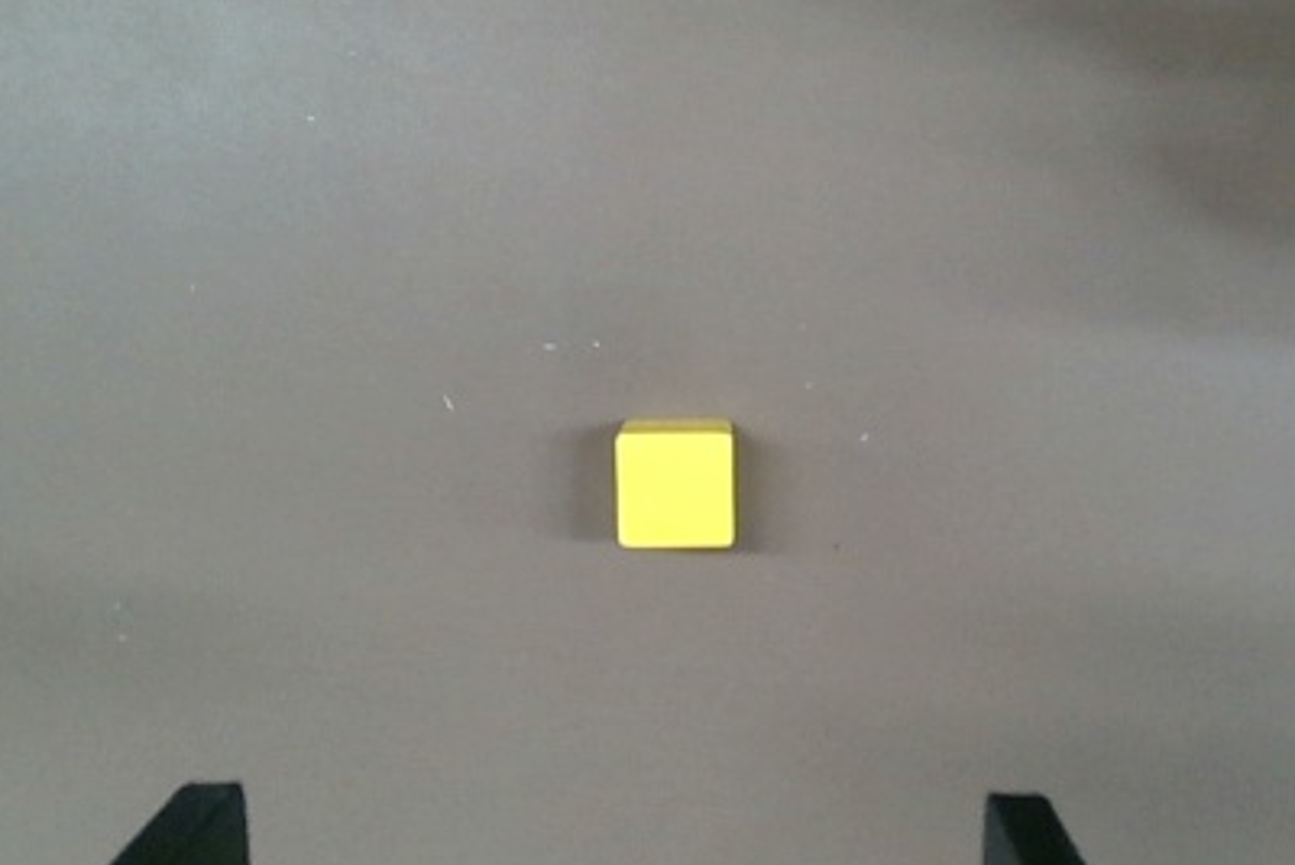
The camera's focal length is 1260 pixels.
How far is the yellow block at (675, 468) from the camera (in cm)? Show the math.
Actual size ≈ 5.3 cm
Opposite edges: (675, 422), (675, 545)
Size in pixels = 545 - 422 = 123 px
Distance from the camera = focal length · actual size / size in pixels = 1260 · 5.3 / 123 = 54.3 cm
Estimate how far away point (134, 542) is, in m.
0.588
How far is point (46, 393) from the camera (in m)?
0.582
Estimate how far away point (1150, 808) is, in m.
0.598
